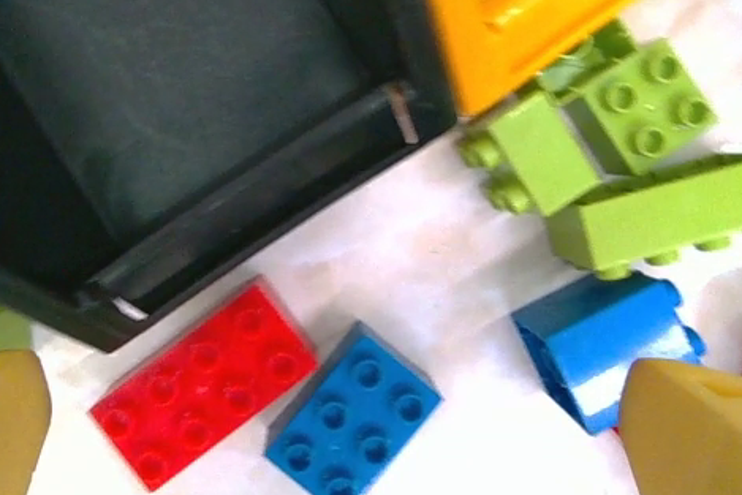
- In this image, is the blue brick at (353, 416) narrower than 14 mm? Return a boolean.
- false
- How long is it, the blue brick at (353, 416)?
- about 48 mm
- Depth reading at the red brick at (203, 385)?
- about 185 mm
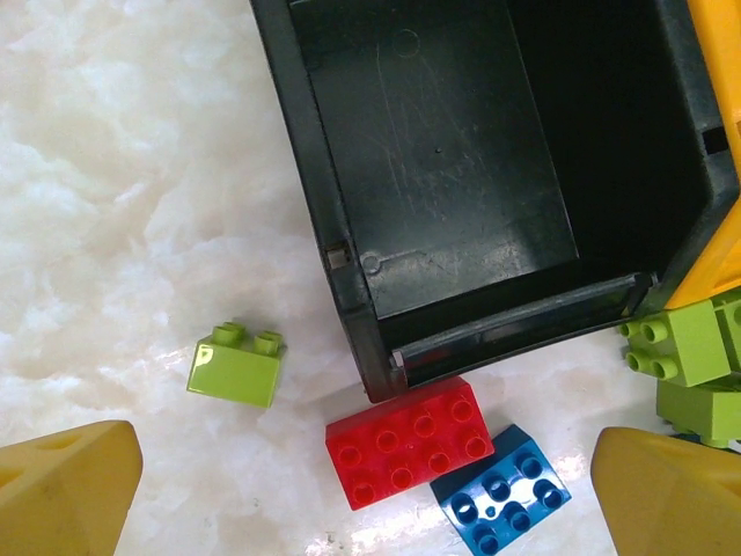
- In this image, is the lime brick at (237, 365) narrower than 20 mm? Return a boolean.
- false
- Depth reading at the red brick at (408, 454)?
- about 184 mm
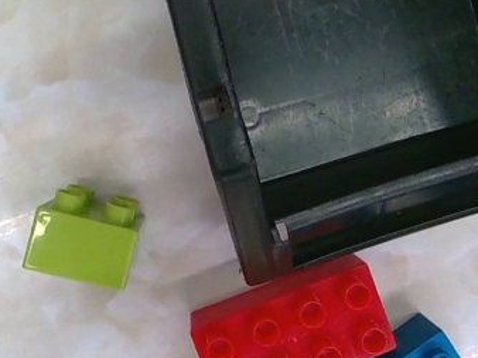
- In this image, is the lime lego at (82, 237) narrower than 20 mm? Return a boolean.
- false
- Depth reading at the lime lego at (82, 237)?
- about 168 mm
